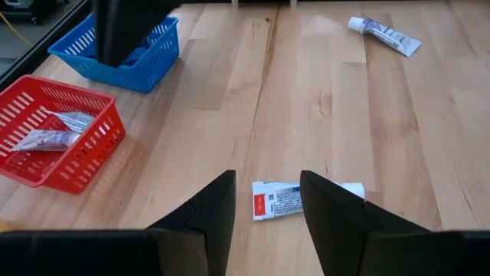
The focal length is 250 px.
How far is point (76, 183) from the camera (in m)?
0.259
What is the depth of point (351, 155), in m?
0.262
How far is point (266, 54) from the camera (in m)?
0.373
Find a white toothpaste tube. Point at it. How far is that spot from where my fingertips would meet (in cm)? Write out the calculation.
Where the fingertips would meet: at (270, 183), depth ≈ 11.0 cm
White toothpaste tube: at (403, 43), depth ≈ 34.3 cm
Forward = object depth − fingertip depth = 34.3 − 11.0 = 23.3 cm
Right of the fingertips ≈ 20.9 cm
Down from the fingertips ≈ -15.5 cm
Distance = √(forward² + right² + down²) = √(23.3² + 20.9² + (-15.5)²) = 34.9 cm
